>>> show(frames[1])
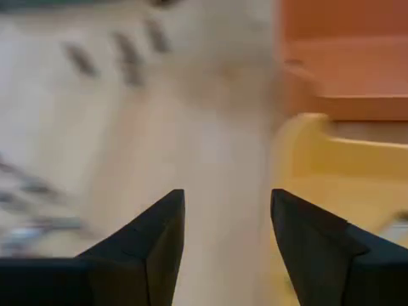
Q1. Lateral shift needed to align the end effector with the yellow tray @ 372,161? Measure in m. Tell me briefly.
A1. About 0.127 m right, I think.

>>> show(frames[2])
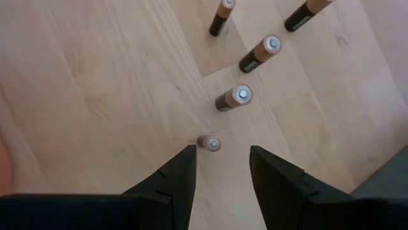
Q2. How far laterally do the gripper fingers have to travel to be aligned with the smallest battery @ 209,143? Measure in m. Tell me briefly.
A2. Roughly 0.008 m left.

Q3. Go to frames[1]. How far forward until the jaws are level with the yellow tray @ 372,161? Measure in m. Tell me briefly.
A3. Roughly 0.112 m.

